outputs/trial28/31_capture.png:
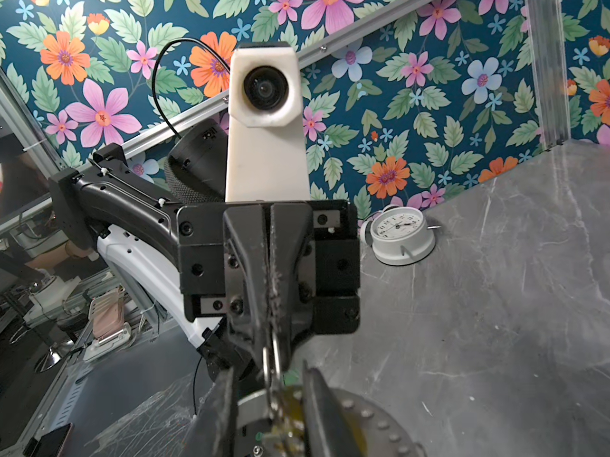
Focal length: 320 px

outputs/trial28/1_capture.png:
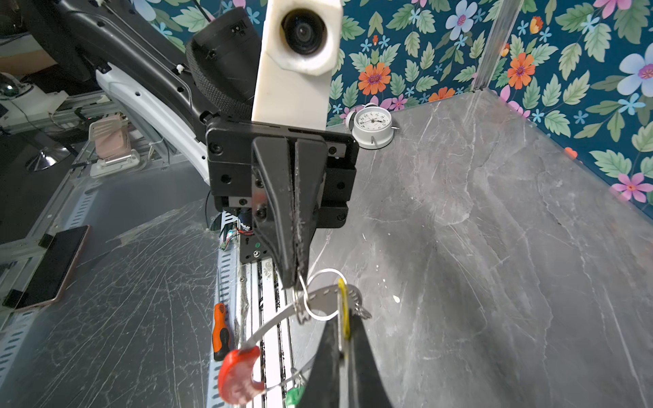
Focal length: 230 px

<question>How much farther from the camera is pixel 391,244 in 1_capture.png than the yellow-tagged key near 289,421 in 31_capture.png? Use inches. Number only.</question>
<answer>15.0</answer>
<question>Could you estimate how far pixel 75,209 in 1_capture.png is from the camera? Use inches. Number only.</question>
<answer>22.5</answer>
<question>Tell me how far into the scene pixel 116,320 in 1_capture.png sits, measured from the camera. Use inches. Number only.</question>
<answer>16.2</answer>
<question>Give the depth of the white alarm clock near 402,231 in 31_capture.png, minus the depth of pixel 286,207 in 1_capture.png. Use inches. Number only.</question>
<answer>20.4</answer>
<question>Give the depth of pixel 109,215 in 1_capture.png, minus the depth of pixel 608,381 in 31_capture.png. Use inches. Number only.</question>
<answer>6.7</answer>
